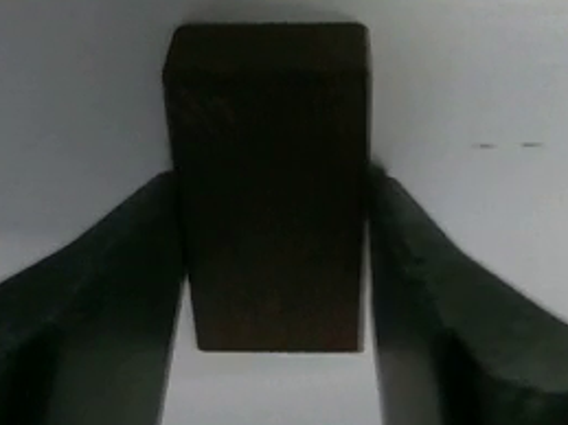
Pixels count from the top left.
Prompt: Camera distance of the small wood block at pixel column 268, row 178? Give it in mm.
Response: 133

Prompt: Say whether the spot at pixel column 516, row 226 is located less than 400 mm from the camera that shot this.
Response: Yep.

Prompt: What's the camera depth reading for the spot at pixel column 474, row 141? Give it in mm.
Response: 141

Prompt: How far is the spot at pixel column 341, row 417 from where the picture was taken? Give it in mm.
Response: 192

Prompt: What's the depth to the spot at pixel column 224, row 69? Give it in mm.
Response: 121

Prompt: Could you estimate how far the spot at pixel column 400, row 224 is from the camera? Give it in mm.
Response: 118

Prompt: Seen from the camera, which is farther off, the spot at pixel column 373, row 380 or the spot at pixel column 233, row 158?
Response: spot at pixel column 373, row 380

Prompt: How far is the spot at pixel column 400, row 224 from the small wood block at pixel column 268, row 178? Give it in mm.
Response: 25

